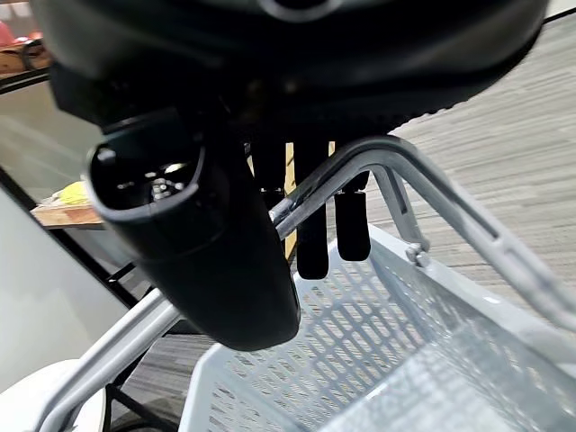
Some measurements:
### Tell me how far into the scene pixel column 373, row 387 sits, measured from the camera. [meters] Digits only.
0.353

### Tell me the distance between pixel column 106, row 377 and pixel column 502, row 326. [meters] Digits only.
0.217

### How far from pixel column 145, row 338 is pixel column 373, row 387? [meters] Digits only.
0.338

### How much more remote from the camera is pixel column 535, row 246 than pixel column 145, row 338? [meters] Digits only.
0.697

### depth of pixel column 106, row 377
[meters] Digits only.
0.117

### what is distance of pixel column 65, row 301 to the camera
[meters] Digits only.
1.036

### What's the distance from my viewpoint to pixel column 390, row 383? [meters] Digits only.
0.345

